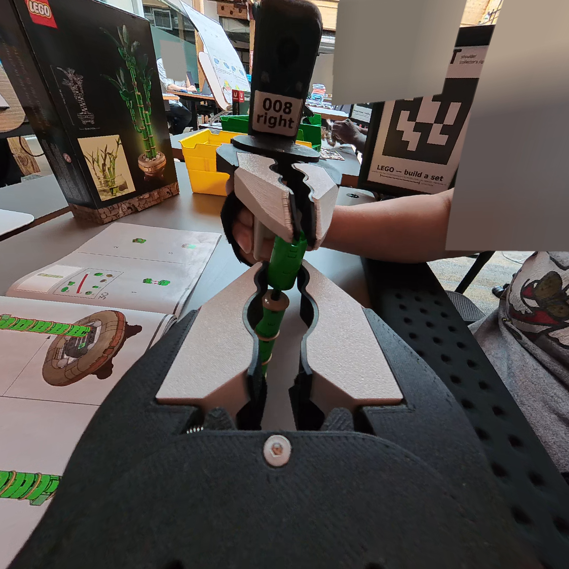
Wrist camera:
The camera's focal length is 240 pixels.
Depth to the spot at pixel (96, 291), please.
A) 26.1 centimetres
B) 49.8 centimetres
A
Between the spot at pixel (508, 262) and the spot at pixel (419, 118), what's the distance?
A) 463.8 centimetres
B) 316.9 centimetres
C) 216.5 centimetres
C
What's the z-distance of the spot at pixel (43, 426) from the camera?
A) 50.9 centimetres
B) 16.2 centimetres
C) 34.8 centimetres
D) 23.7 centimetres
B
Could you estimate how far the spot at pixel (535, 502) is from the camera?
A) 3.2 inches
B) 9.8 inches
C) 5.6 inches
C
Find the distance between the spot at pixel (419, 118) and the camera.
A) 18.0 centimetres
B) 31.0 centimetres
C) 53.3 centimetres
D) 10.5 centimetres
C
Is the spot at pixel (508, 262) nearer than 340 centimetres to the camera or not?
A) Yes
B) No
A
